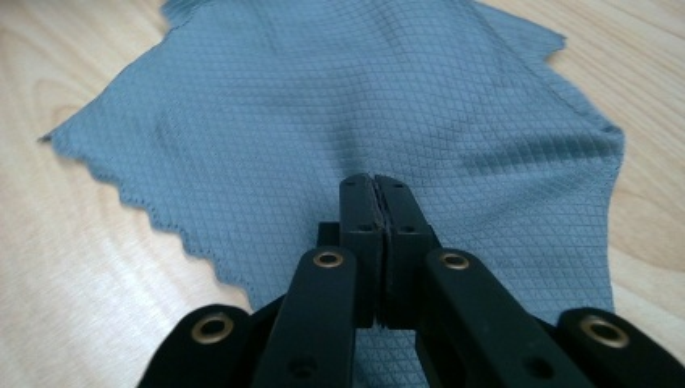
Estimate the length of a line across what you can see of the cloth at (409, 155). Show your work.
Real span ≈ 19.5 cm
Edge pixels: (52, 142), (618, 164)
Apparent span = sqrt((618 - 52)^2 + (164 - 142)^2) = 566 px
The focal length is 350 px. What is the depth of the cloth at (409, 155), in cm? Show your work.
Depth = focal length * real span / apparent span = 350 * 19.5 / 566 = 12.1 cm
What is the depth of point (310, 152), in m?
0.106
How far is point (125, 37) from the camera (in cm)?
13.7
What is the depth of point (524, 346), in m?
0.050
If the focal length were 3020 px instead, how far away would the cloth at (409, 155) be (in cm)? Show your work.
Depth = focal length * real span / apparent span = 3020 * 19.5 / 566 = 104.0 cm
